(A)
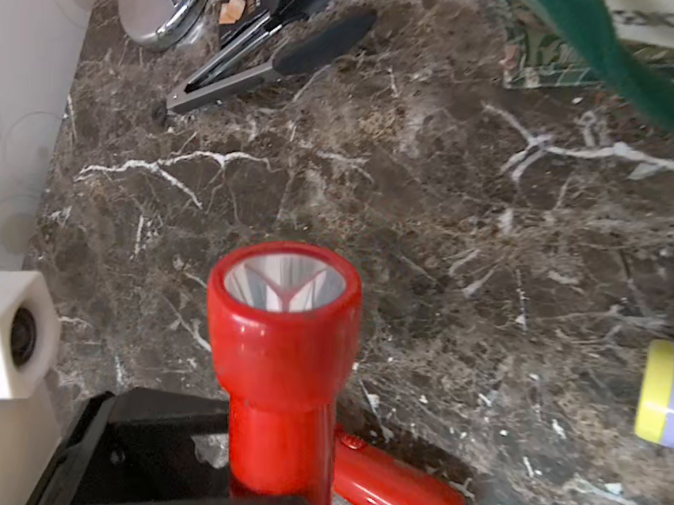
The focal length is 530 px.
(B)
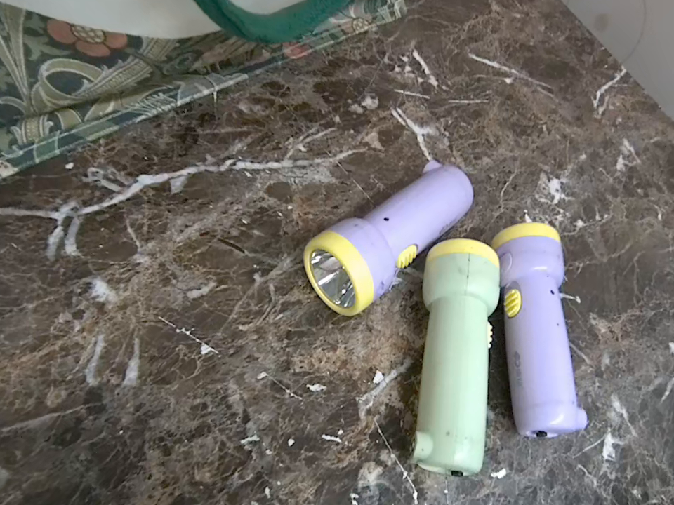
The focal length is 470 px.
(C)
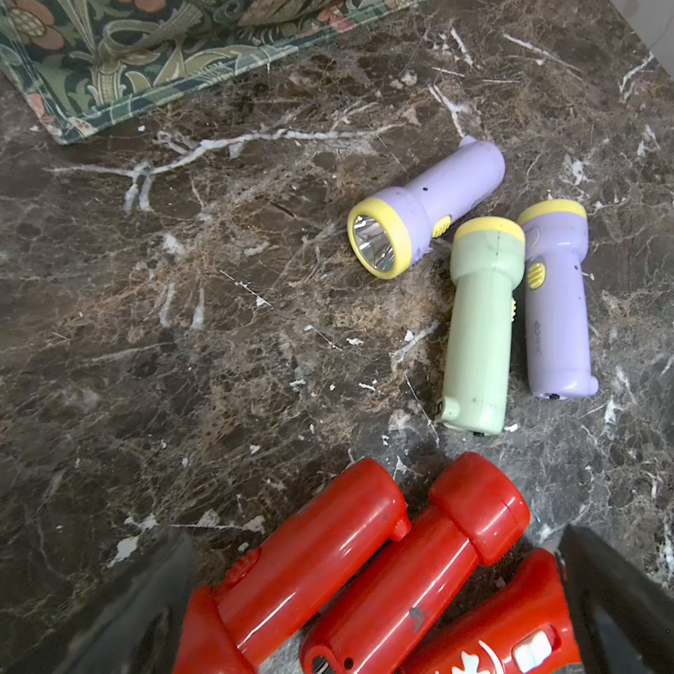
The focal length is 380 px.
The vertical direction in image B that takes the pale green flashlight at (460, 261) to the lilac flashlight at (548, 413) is down.
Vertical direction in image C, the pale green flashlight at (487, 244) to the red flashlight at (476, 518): down.
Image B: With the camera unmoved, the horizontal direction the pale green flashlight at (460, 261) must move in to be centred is left.
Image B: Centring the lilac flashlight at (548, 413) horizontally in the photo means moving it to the left.
